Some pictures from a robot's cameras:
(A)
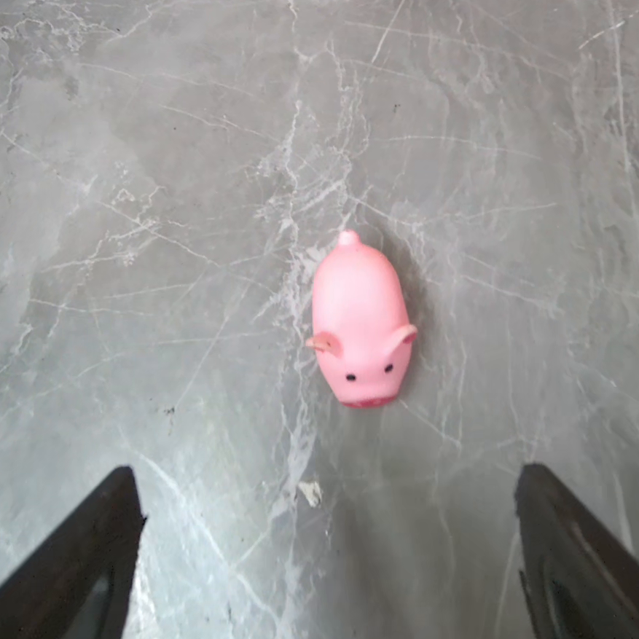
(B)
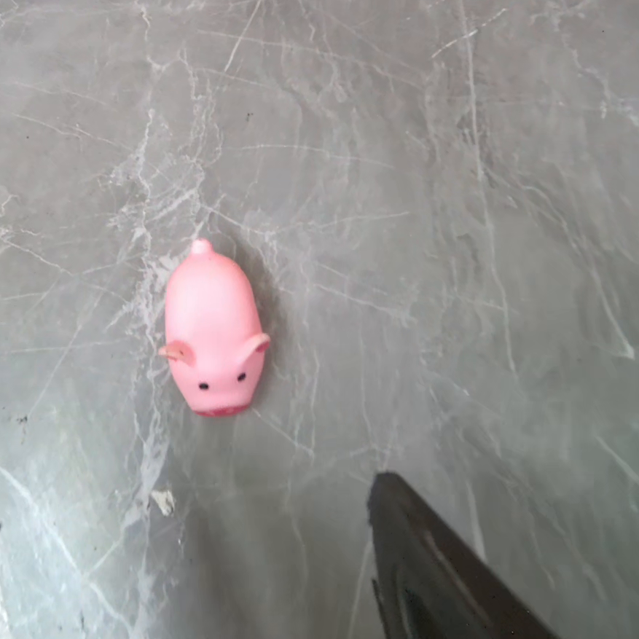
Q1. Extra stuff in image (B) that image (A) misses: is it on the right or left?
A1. right

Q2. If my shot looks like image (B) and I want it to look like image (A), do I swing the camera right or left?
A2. left

